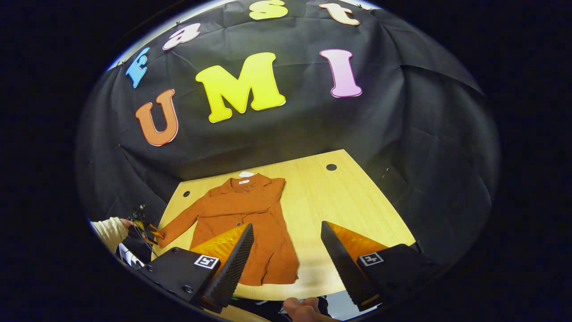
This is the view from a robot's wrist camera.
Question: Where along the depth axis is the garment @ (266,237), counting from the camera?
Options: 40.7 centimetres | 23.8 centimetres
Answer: 40.7 centimetres

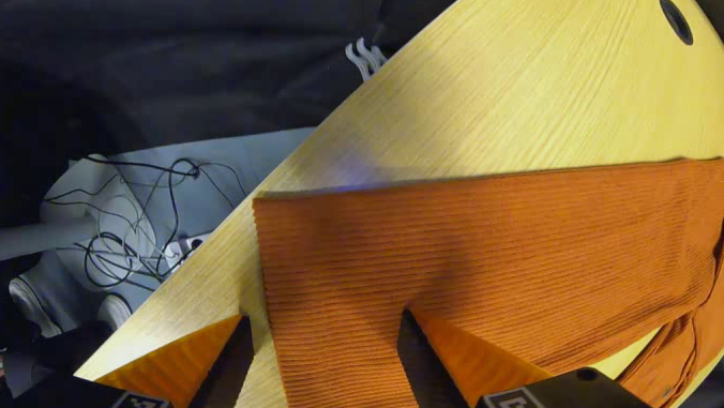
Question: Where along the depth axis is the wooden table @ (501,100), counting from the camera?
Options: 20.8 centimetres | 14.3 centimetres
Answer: 14.3 centimetres

